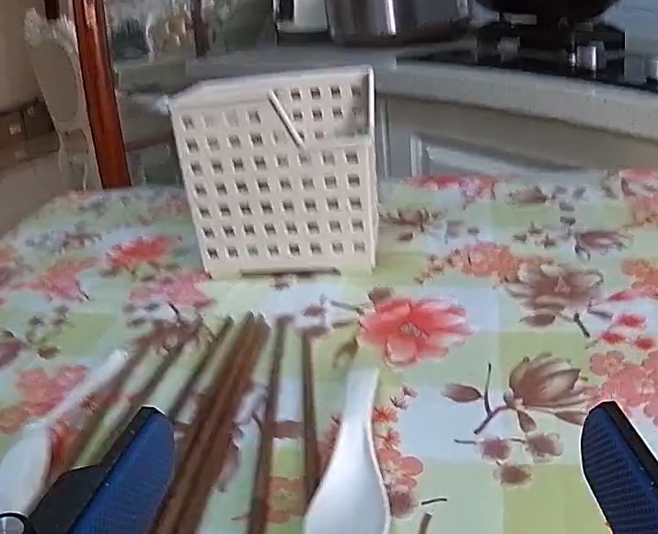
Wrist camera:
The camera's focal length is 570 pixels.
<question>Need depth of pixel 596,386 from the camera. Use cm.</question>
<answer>29.2 centimeters.</answer>
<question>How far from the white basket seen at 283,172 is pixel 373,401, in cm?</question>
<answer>19.3 centimeters.</answer>
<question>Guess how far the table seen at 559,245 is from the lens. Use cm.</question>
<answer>45.1 centimeters.</answer>
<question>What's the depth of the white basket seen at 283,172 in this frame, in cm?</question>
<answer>41.0 centimeters.</answer>
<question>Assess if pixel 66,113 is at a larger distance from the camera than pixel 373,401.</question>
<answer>Yes.</answer>
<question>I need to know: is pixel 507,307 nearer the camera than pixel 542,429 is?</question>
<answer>No.</answer>
